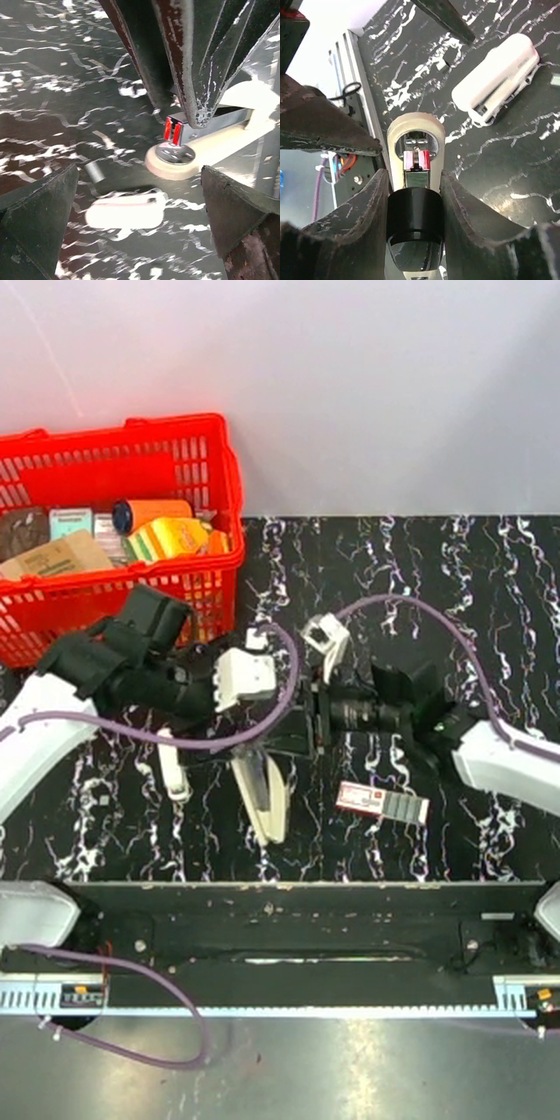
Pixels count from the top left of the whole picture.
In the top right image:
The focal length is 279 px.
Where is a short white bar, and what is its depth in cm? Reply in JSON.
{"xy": [495, 79], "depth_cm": 30.1}
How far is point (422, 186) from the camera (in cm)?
15.5
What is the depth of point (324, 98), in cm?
18.1
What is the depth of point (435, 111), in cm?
40.1
